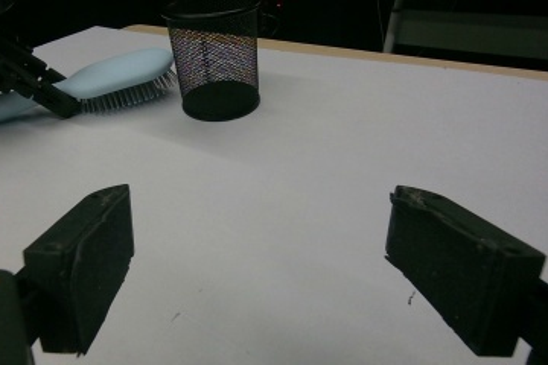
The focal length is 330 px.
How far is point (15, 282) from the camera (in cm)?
6.1
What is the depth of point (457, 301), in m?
0.074
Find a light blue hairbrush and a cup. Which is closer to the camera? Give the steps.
Light blue hairbrush: at (122, 81), depth ≈ 33.9 cm
Cup: at (212, 26), depth ≈ 26.7 cm
Depths: 26.7 < 33.9
Closer to the camera: cup
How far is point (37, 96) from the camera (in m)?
0.328
